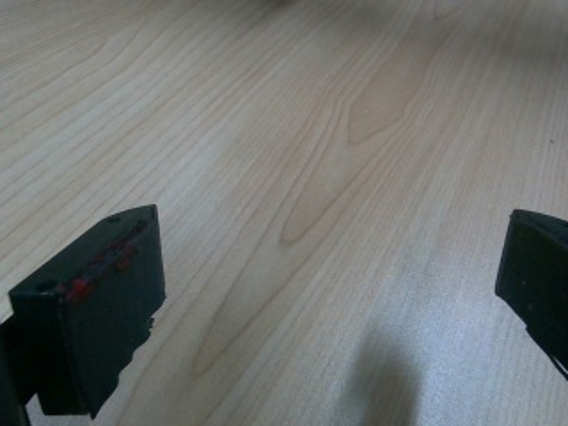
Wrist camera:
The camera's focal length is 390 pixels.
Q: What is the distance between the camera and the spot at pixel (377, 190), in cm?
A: 15.4
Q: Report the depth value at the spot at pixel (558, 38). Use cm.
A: 23.9
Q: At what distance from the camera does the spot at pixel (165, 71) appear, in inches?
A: 7.2
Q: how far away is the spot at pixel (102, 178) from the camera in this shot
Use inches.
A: 5.7
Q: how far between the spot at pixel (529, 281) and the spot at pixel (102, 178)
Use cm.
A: 13.9
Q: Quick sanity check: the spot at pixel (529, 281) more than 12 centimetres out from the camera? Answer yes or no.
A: No.
